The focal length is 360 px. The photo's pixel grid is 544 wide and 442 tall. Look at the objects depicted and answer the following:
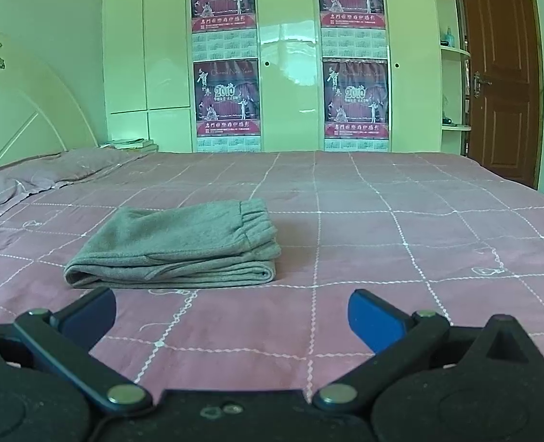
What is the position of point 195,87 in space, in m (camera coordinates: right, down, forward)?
(-0.439, -0.778, 1.964)

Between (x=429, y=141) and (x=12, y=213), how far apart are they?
210.9 cm

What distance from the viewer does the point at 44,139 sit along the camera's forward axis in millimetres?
1396

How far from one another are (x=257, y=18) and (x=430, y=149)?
4.213 ft

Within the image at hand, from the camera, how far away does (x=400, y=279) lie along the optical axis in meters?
0.46

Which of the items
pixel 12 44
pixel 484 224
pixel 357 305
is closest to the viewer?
pixel 357 305

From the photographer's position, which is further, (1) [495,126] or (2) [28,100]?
(1) [495,126]

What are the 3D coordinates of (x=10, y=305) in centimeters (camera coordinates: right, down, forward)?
(-34.8, 11.8, 37.9)

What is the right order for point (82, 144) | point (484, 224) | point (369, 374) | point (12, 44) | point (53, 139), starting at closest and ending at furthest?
point (369, 374), point (484, 224), point (12, 44), point (53, 139), point (82, 144)

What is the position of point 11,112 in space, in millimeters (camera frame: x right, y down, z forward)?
(-1079, -451, 1158)

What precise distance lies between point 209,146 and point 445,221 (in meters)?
1.66

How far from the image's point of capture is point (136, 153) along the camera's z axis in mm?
1525

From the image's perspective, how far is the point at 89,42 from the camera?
5.638ft

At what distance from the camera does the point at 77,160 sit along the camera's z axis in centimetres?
125.2

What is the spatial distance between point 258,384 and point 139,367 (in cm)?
11.4

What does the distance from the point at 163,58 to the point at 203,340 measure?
77.71 inches

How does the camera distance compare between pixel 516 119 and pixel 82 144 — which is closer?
pixel 82 144

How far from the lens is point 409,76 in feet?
6.17

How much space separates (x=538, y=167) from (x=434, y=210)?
2.61m

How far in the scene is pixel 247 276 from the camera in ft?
1.56

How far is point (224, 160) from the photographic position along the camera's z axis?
4.508 ft

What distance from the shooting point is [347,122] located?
78.99 inches

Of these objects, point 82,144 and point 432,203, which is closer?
point 432,203
